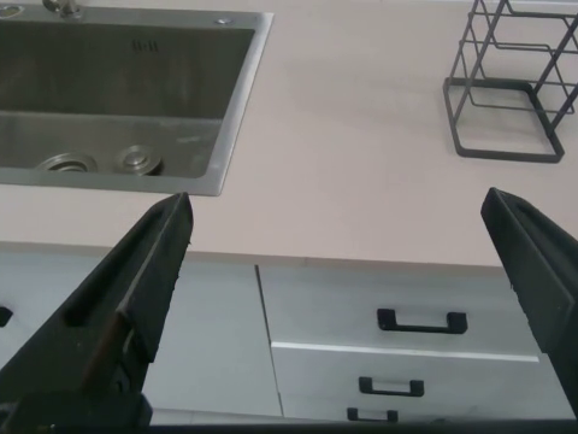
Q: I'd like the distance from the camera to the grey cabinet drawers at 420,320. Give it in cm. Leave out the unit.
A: 46.9
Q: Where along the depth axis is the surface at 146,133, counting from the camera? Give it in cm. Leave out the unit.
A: 76.3
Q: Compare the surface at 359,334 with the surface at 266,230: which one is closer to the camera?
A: surface at 266,230
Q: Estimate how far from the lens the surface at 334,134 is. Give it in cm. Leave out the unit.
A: 47.5
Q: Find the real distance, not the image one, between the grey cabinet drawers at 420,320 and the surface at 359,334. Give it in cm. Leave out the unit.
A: 8.8
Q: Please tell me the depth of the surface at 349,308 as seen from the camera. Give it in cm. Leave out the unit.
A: 45.5
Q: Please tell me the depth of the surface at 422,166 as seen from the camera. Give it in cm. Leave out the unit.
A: 43.6
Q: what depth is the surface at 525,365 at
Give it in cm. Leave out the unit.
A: 54.2
